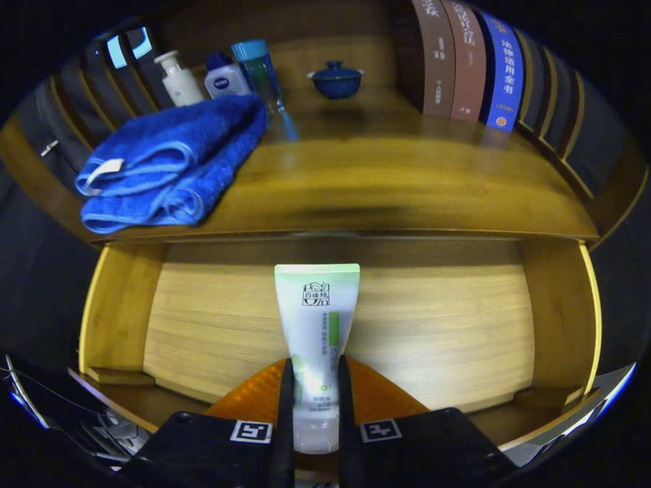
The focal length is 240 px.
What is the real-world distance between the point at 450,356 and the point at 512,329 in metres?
0.085

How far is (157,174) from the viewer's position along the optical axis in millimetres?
151

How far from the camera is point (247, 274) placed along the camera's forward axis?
0.868ft

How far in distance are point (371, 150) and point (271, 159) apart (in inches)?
3.57

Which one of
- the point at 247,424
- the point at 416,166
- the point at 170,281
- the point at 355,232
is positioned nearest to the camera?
the point at 247,424

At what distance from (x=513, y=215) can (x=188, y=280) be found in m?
0.354

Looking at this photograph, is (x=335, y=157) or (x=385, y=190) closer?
(x=385, y=190)

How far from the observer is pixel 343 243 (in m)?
0.269

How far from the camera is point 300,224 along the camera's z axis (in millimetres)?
161

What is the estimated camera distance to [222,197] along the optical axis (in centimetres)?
18.8

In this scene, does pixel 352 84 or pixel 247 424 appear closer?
pixel 247 424

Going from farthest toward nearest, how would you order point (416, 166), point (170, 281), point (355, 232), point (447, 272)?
point (170, 281), point (447, 272), point (416, 166), point (355, 232)

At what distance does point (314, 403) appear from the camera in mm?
102

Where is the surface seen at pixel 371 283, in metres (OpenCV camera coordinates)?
(0.047, 0.045, 0.241)

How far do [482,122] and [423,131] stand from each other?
9.9 cm

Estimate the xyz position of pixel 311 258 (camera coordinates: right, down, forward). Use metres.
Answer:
(-0.015, 0.018, 0.263)

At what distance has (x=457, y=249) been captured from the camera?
24.6 centimetres

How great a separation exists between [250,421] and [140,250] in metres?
0.296

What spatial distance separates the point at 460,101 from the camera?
19.6 cm

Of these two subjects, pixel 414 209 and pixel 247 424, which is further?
pixel 414 209

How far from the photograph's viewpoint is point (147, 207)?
0.520 ft

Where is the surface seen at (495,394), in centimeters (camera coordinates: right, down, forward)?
(18.2, 17.4, 15.5)
